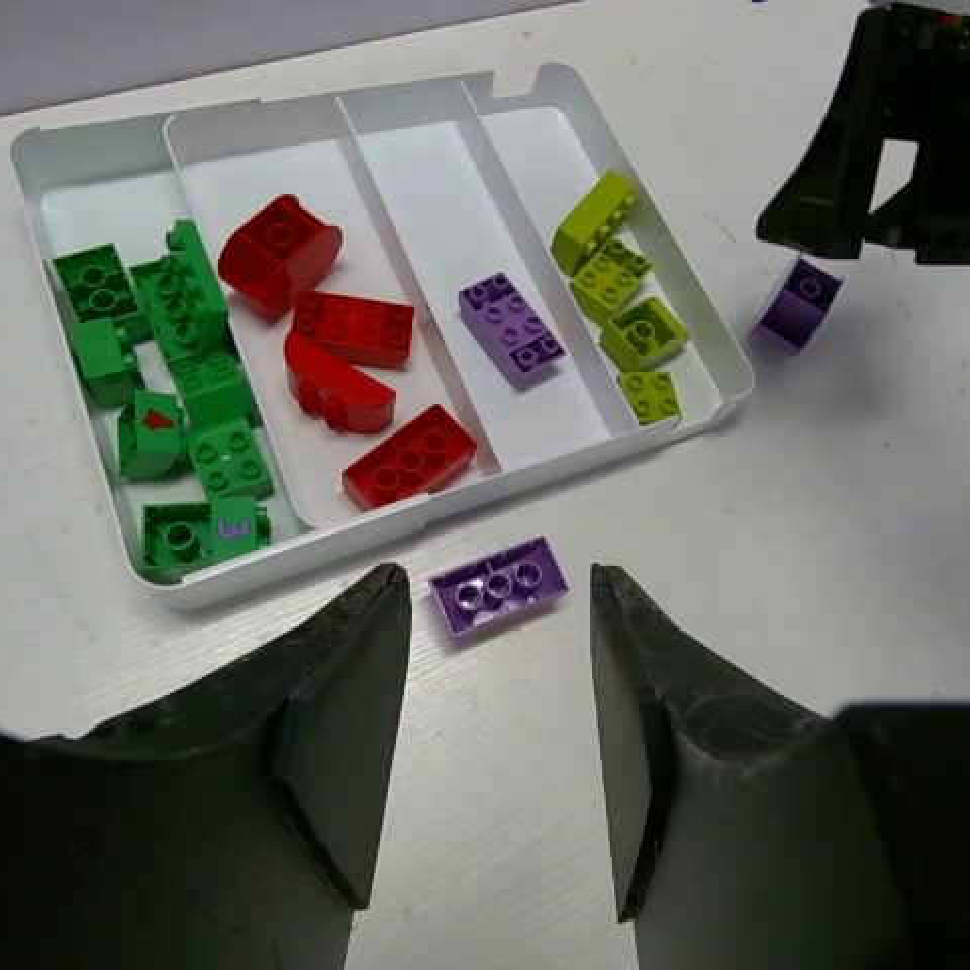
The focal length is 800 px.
<question>Which lies at a greater distance from the gripper's fingertips, the red lego at (431, 449) or the purple brick at (799, 304)?</question>
<answer>the purple brick</answer>
<question>Going by the photo, to move the purple lego at (508, 328) to where the purple brick at (799, 304) is, would you go right or left?</question>
<answer>right</answer>
<question>Compared to the purple lego at (508, 328), is the white tray at (445, 180) down or up on screen?</question>
<answer>up</answer>
<question>Would the fingertips undershoot the purple lego at (508, 328) if the gripper advanced 10cm? Yes or no?</question>
<answer>yes</answer>
